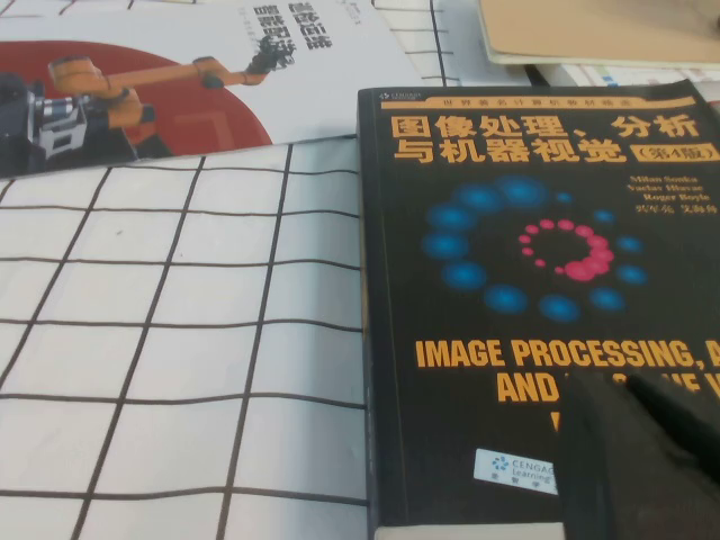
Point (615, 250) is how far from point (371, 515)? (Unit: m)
roughly 0.149 metres
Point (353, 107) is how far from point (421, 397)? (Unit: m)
roughly 0.255 metres
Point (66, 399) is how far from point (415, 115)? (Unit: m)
roughly 0.215 metres
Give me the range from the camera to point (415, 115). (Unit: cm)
About 35.6 centimetres.
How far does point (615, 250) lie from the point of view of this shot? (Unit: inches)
Roughly 10.9 inches from the viewpoint.
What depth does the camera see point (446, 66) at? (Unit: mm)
It's 477 millimetres away.
